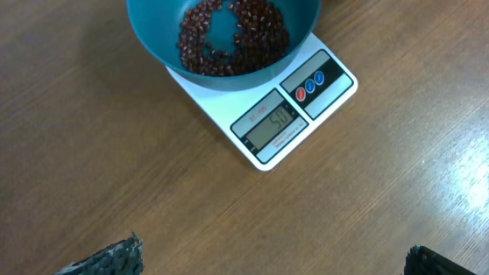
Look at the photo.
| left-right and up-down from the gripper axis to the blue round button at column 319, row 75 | Right by 0.047 m and up by 0.014 m |
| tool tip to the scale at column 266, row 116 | 0.230 m |
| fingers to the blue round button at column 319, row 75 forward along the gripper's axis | 0.261 m |
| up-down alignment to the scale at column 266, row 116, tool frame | Down by 0.024 m |
